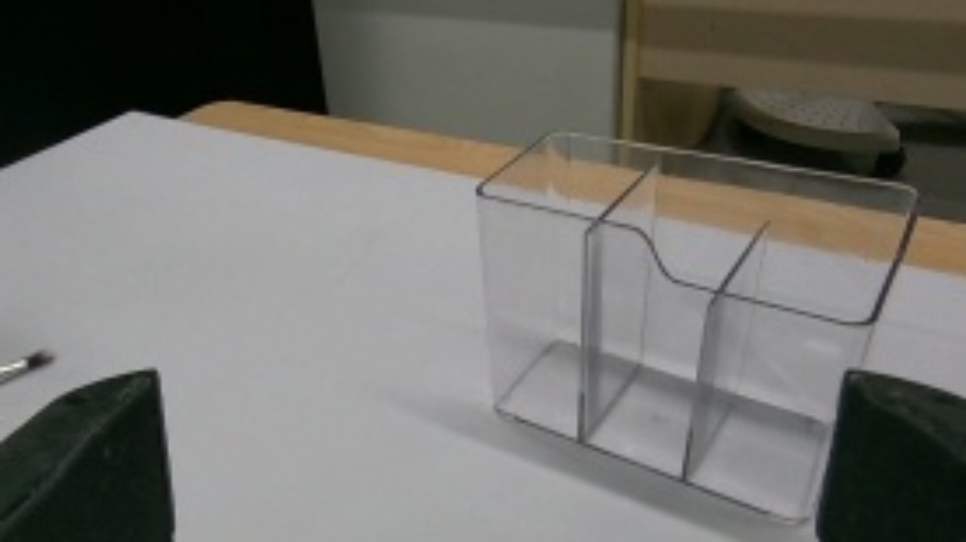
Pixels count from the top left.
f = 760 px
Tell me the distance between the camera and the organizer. 23 centimetres
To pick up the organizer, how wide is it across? 12 centimetres
